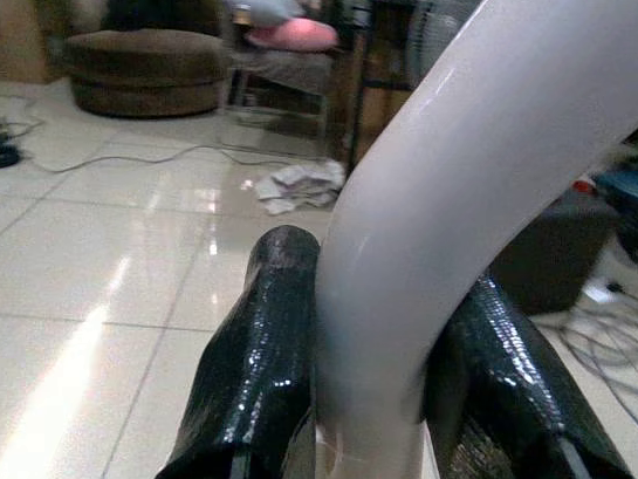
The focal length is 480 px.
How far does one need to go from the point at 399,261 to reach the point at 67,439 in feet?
2.910

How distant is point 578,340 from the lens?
1079 millimetres

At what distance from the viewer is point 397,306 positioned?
64 millimetres

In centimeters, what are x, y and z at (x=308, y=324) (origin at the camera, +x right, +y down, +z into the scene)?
(-0.1, 1.2, 6.5)

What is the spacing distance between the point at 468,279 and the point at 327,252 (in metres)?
0.021

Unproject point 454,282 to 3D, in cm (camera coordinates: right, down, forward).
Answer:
(1.8, 0.6, 6.3)

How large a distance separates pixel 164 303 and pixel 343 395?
1047 mm

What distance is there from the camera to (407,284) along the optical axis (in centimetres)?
6.2

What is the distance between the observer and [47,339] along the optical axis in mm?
940

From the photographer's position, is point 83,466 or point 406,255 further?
point 83,466

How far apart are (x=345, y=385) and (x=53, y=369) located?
969mm

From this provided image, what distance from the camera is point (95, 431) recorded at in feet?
2.608

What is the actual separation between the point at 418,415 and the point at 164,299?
106.1cm

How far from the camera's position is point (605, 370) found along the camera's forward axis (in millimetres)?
1006

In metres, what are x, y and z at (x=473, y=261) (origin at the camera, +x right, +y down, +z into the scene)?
(0.021, 0.003, 0.063)

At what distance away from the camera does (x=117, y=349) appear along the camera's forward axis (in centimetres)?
93.6

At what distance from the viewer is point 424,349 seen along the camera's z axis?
68 millimetres

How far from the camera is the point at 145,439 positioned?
0.792 m
